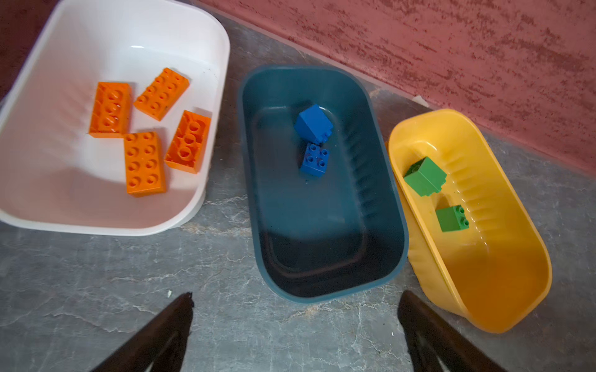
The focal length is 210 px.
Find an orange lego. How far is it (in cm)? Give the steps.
Pixel: (162, 93)
Opposite edges: (145, 113), (177, 74)
Size in pixels = sqrt((177 - 145)^2 + (113 - 74)^2) = 50 px
Physical size ≈ 6.2 cm
Distance = focal length * physical size / size in pixels = 210 * 6.2 / 50 = 26.0 cm
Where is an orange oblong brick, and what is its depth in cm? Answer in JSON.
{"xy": [110, 117], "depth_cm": 23.8}
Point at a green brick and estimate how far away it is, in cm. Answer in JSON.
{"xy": [450, 216], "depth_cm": 29.6}
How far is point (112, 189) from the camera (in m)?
0.230
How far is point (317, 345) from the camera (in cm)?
23.8
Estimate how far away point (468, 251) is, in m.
0.313
